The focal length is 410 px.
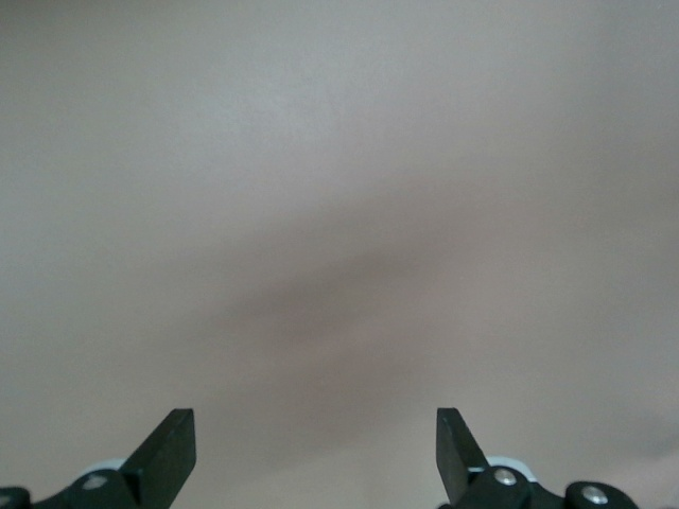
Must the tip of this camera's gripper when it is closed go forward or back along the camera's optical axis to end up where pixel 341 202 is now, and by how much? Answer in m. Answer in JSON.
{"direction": "forward", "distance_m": 0.341}

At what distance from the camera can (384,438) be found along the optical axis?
59.6cm

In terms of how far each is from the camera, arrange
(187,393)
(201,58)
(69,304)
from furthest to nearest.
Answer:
1. (187,393)
2. (69,304)
3. (201,58)

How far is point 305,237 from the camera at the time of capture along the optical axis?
512 mm

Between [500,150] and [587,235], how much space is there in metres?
0.17

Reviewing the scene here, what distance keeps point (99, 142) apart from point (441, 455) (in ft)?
1.60

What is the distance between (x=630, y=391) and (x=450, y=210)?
0.41 metres

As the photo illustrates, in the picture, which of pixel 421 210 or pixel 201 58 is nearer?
pixel 201 58

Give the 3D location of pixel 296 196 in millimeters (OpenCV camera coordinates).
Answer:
(-56, -76, 499)

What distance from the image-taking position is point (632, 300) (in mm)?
580

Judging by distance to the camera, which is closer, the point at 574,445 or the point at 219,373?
the point at 219,373

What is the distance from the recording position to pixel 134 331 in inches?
20.47

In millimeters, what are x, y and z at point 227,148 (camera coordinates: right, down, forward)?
(-134, -128, 478)

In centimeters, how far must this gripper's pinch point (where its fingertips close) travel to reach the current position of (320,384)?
41.5

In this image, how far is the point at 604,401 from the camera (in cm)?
61.8

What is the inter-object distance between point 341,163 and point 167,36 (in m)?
0.23

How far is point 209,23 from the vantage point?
0.44 metres

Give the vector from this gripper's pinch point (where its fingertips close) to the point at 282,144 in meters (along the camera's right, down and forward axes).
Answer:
(-0.060, -0.197, 0.318)

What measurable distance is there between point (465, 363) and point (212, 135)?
44.6 centimetres

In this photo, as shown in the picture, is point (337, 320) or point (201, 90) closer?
point (201, 90)

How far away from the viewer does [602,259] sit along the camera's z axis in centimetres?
56.0

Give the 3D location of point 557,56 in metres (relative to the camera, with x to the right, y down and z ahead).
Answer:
(0.257, -0.243, 0.488)

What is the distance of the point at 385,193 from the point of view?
1.668 ft

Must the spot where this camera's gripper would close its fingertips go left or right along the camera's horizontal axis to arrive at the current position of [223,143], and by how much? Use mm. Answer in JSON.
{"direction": "left", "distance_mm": 128}

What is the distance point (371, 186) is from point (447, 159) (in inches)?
3.89

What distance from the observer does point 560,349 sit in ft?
1.93

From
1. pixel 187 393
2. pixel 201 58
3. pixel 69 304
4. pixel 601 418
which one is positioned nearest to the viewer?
pixel 201 58
